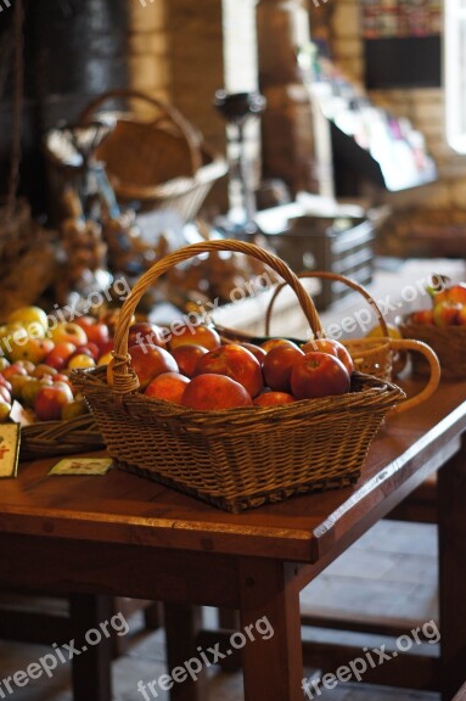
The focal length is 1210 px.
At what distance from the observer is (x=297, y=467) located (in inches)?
74.3

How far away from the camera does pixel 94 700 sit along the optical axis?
3151 mm

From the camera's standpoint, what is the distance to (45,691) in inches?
131

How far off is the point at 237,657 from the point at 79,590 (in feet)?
4.07

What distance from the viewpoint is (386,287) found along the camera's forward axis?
559 centimetres

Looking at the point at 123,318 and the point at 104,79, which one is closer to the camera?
the point at 123,318

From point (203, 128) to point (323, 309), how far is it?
81.4 inches

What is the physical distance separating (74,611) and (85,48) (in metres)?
3.55

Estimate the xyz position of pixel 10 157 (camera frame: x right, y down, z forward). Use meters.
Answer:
(-0.98, -0.85, 5.32)

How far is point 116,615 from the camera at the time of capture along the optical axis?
3.32 meters

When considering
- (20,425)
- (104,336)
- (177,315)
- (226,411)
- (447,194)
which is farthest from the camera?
(447,194)

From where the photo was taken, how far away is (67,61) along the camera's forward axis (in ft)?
18.7

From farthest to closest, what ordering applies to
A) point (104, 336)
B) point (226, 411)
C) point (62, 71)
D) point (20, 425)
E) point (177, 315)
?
point (62, 71), point (177, 315), point (104, 336), point (20, 425), point (226, 411)

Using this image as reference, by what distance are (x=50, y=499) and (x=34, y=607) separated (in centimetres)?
193

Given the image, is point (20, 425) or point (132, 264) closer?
point (20, 425)

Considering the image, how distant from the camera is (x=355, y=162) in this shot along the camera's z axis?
8155 mm

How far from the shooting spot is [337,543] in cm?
200

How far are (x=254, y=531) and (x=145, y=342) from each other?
21.2 inches

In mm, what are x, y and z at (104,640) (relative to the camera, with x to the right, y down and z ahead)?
(-330, 743, 3098)

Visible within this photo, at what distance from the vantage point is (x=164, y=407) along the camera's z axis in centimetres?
185

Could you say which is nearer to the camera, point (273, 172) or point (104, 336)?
point (104, 336)

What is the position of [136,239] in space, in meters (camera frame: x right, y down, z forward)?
(-0.37, -0.43, 4.71)

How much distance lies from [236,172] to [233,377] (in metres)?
4.31
